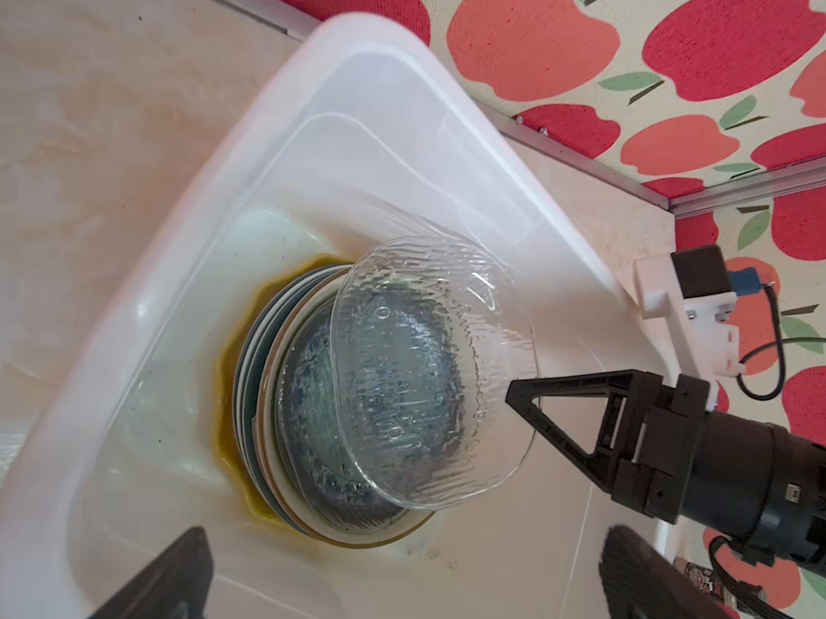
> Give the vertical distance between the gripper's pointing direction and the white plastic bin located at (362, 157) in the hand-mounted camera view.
Approximately 52 mm up.
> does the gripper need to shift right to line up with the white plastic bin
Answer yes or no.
No
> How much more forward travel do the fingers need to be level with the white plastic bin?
187 mm along the approach axis.
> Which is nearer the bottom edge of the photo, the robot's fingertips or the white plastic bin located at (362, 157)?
The robot's fingertips are nearer the bottom of the photo than the white plastic bin located at (362, 157).
